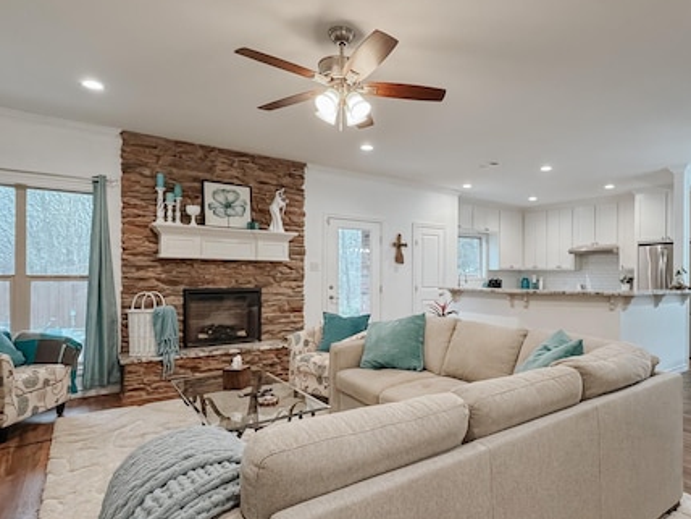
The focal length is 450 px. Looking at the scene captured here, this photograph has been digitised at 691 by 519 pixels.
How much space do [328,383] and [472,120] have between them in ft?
8.92

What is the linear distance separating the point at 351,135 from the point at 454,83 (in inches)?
64.9

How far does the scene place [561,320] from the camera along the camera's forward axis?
498 cm

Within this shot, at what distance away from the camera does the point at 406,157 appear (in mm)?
5650

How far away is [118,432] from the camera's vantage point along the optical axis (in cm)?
369

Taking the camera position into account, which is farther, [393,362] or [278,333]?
[278,333]

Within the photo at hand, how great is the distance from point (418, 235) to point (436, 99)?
4.48 meters

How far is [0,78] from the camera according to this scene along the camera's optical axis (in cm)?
397

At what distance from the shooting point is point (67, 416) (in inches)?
165

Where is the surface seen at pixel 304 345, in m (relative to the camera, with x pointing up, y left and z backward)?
(-0.83, 0.36, -4.42)

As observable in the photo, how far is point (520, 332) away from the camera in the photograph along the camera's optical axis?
10.0ft

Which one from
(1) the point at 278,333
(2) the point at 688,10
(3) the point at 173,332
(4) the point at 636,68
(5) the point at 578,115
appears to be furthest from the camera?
(1) the point at 278,333

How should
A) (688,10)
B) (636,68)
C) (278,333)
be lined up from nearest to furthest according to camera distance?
(688,10) → (636,68) → (278,333)

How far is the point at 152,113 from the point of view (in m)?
4.58

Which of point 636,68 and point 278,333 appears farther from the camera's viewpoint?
point 278,333

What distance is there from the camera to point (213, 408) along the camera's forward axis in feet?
9.51

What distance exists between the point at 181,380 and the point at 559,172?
17.1ft

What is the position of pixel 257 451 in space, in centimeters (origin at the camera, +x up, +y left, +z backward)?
(-43, 19, -103)

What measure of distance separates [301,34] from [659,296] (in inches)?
187

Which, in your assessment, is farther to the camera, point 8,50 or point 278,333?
point 278,333

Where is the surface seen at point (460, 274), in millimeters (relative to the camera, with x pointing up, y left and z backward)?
(-286, -2222, -8361)

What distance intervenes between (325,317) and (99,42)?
2.64 meters

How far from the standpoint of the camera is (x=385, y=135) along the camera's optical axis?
4.81 meters
